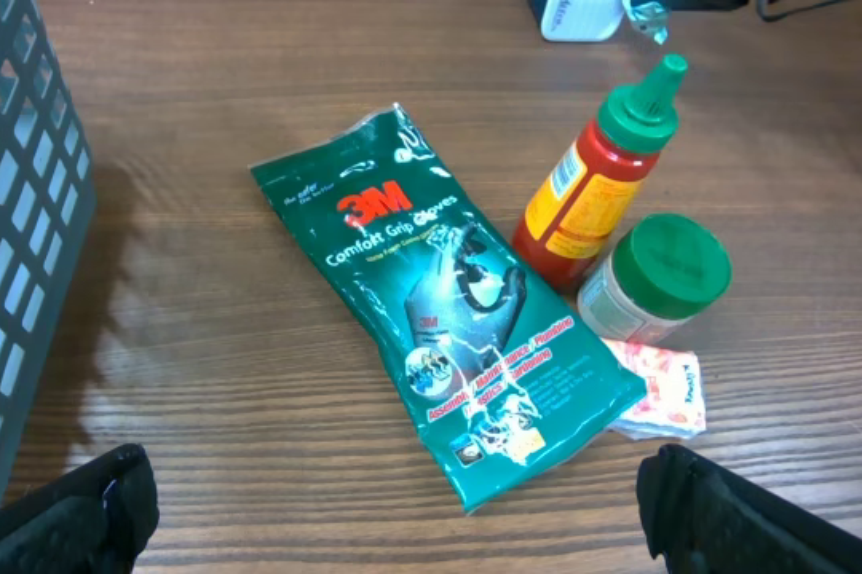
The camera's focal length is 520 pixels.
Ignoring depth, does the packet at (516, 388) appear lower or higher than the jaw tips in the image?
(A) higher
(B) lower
A
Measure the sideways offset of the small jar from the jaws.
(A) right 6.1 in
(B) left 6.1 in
A
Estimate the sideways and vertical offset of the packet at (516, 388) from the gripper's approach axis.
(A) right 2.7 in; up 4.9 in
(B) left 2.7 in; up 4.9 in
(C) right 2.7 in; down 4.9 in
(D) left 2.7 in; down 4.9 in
C
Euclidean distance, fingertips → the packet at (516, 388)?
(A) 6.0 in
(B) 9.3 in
B
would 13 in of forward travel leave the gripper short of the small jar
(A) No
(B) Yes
A
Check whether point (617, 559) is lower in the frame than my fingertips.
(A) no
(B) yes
B
